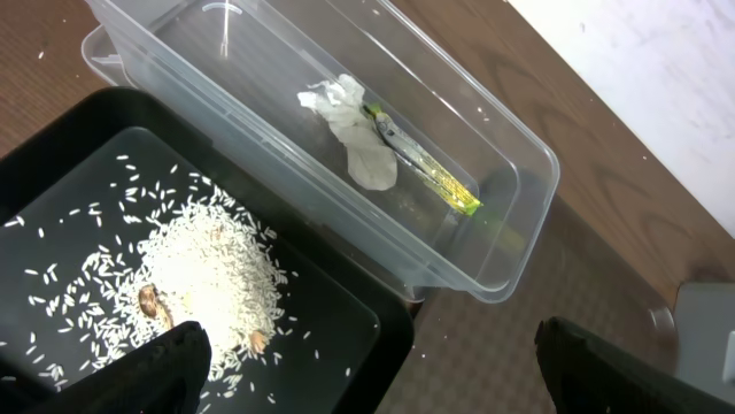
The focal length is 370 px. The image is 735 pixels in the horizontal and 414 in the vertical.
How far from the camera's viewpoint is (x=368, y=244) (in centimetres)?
28.3

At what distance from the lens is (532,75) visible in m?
0.454

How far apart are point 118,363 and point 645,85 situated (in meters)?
0.580

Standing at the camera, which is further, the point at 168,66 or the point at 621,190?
the point at 621,190

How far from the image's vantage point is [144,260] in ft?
0.834

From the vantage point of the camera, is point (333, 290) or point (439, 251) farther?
point (439, 251)

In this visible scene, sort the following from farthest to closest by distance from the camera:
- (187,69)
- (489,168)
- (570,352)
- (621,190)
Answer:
1. (621,190)
2. (489,168)
3. (187,69)
4. (570,352)

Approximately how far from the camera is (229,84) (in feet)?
1.005

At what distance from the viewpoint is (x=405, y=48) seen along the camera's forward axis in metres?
0.364

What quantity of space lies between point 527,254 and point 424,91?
18.3 cm

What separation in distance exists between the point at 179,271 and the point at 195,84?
134 mm

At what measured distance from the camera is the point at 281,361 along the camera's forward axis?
274mm

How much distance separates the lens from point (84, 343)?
23.2cm

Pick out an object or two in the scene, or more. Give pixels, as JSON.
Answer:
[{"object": "clear tub", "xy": [528, 161]}]

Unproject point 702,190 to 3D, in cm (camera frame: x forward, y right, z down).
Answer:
(52.1, 47.0, -2.5)

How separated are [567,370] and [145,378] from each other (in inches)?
3.46

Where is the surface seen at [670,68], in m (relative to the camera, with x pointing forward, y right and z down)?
(0.430, 0.350, -0.163)

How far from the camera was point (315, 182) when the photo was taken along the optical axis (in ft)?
0.724
